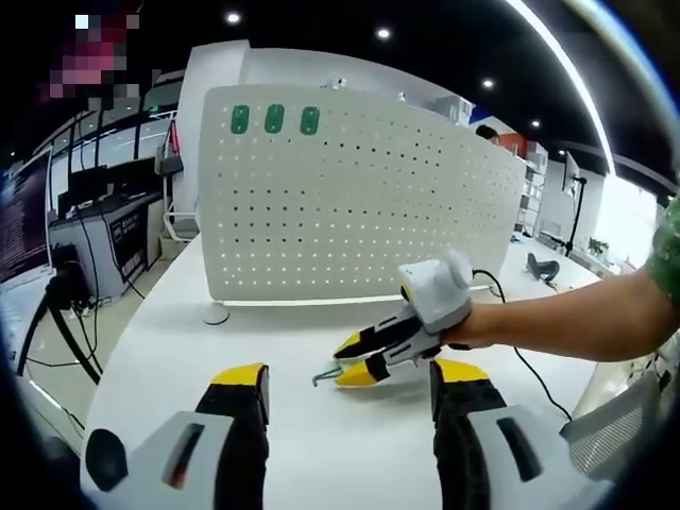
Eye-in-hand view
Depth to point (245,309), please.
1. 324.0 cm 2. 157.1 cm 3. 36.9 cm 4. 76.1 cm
3.

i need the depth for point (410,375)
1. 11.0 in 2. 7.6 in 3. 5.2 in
1.

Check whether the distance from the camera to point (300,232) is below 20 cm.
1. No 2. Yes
1.

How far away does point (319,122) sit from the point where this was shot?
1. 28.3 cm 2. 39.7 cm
1.

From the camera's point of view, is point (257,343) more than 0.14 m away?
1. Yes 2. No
1.

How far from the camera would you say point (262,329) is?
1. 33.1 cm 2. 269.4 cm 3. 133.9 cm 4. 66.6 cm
1.

